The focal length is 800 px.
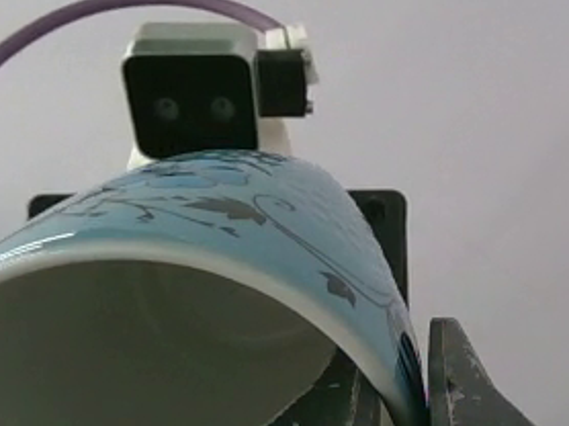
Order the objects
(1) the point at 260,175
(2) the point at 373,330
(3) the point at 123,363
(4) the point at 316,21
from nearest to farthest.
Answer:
(2) the point at 373,330 < (1) the point at 260,175 < (3) the point at 123,363 < (4) the point at 316,21

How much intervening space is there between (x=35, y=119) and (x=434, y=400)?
2.262ft

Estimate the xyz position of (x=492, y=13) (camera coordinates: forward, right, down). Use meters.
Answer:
(0.680, 0.181, -0.174)

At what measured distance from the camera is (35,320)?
0.498 ft

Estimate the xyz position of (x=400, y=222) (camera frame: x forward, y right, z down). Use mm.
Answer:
(253, 37, 3)

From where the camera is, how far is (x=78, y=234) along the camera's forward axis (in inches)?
4.38

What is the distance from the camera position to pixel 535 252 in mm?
715

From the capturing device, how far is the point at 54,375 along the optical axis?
15.5 centimetres

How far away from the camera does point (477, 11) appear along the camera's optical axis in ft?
2.235

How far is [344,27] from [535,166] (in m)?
0.209

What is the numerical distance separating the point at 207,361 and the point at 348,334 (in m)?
0.082

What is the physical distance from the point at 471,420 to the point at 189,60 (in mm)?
194

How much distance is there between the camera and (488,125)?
2.291 ft

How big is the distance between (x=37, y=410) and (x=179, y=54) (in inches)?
5.61

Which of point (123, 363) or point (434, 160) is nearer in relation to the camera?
point (123, 363)

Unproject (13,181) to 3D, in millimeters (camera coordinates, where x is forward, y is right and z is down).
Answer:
(758, -233, -28)

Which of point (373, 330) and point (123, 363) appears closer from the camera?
point (373, 330)

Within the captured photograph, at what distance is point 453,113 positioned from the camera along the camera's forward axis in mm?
700

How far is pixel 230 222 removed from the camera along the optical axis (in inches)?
4.71

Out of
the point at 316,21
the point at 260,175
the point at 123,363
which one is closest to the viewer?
the point at 260,175

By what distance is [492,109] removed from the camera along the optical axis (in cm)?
69.6

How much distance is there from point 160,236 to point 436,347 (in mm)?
46
